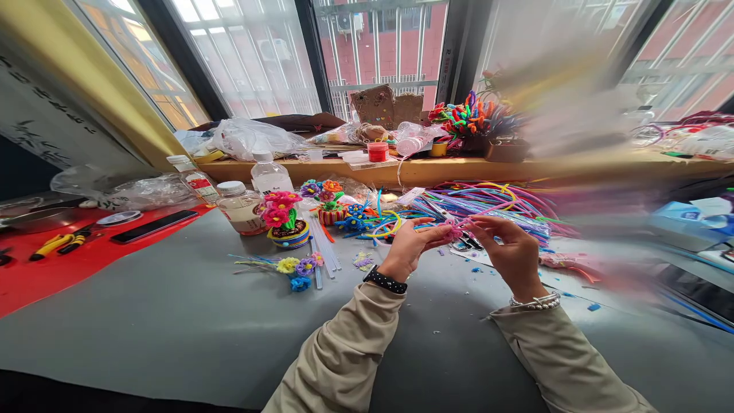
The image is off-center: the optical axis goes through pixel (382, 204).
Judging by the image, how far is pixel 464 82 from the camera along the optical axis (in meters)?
0.862

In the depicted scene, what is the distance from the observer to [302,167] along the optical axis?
601 mm

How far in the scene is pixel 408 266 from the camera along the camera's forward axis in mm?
235

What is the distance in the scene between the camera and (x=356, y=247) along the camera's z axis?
1.231 feet

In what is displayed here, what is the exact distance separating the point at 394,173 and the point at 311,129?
63.6 cm

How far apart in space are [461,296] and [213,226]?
0.562 m

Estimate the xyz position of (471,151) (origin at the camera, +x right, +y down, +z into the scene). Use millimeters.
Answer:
(291, -230, 597)

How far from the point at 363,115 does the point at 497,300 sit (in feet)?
3.831

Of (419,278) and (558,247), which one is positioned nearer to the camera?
(419,278)

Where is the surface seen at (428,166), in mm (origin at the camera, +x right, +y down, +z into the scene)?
(135, -146, 541)

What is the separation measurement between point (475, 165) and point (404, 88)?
843mm

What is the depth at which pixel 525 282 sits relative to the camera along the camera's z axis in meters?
0.214

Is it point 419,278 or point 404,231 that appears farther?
point 419,278

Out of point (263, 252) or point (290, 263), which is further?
point (263, 252)

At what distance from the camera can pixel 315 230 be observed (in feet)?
1.403

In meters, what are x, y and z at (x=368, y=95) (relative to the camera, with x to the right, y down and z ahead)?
(-0.078, -0.761, 0.956)

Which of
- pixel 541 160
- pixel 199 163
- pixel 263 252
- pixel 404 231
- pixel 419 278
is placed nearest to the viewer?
pixel 404 231

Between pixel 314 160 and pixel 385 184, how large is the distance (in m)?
0.259

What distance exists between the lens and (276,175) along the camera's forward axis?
350mm

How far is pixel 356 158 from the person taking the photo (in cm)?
52.6

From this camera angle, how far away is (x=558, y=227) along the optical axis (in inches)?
15.85

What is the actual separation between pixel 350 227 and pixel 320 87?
3.471ft

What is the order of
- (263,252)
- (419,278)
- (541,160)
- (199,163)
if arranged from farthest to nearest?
(199,163)
(541,160)
(263,252)
(419,278)
